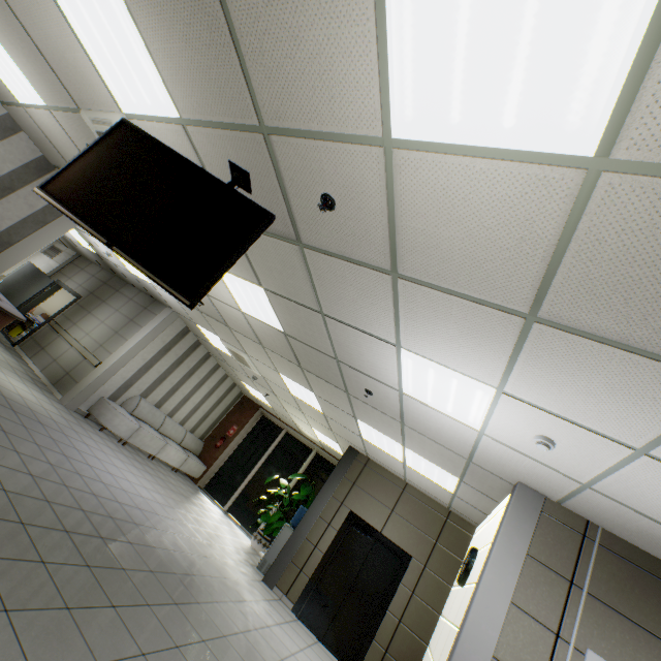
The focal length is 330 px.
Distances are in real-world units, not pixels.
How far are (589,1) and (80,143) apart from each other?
5642 mm

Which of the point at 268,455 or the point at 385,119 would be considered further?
the point at 268,455

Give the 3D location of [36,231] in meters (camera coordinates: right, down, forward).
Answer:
(-5.48, -1.84, 6.16)

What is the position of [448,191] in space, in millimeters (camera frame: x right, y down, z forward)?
(666, -782, 1861)

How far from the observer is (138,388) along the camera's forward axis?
912 centimetres

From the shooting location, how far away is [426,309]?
8.91ft

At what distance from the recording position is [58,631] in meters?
2.27

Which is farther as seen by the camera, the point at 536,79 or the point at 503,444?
the point at 503,444

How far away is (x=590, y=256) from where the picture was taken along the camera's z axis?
1.67 m

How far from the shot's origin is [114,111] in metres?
3.37

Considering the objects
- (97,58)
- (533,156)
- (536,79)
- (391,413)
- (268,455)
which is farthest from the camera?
(268,455)

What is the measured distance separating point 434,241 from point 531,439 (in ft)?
7.55

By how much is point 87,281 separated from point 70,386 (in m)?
4.37

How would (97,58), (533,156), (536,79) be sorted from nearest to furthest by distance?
1. (536,79)
2. (533,156)
3. (97,58)

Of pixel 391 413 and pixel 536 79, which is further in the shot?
pixel 391 413

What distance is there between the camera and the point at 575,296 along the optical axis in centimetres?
187

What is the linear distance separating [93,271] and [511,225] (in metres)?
13.0

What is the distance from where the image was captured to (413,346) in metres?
3.23

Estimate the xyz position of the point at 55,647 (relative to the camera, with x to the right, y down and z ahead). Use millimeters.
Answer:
(-1792, 2062, 2152)

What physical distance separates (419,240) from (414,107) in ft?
2.59

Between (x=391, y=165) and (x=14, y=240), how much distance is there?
7315mm

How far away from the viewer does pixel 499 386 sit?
2.91 m

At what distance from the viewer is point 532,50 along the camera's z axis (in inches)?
49.3
